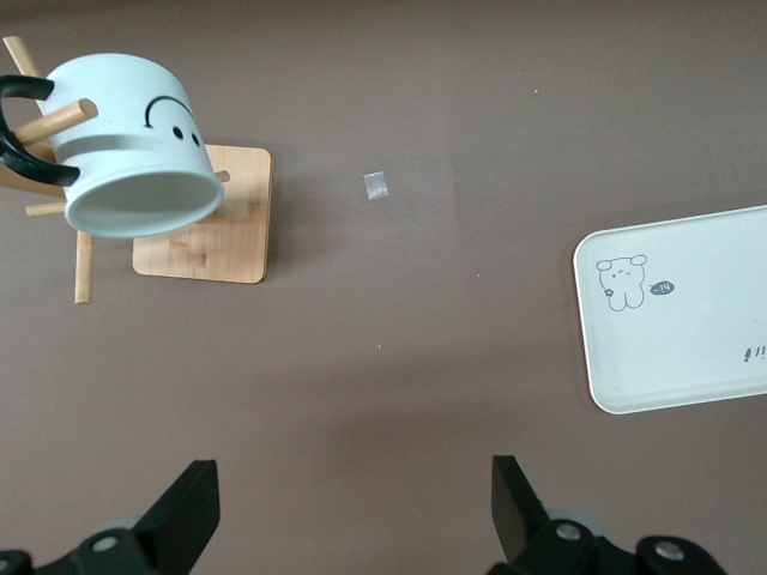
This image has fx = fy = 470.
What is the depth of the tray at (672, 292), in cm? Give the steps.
Real size ≈ 22.0 cm
Opposite edges: (667, 221), (693, 403)
Size in the image = sqrt((693 - 667)^2 + (403 - 221)^2) = 184 px
Depth = focal length * real size / size in the image = 470 * 22.0 / 184 = 56.2 cm
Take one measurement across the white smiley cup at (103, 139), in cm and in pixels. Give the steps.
Real size ≈ 11.4 cm
Opposite edges: (82, 56), (128, 237)
Size in the image = sqrt((128 - 82)^2 + (237 - 56)^2) = 187 px
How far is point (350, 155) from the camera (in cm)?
55.1
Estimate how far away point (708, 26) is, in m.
0.531
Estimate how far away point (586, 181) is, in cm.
54.5
